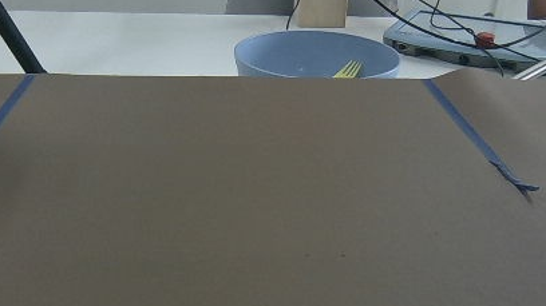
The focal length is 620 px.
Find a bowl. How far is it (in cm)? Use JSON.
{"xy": [289, 52], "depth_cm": 80.1}
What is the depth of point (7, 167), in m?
0.449
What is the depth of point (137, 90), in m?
0.589
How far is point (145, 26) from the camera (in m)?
1.149
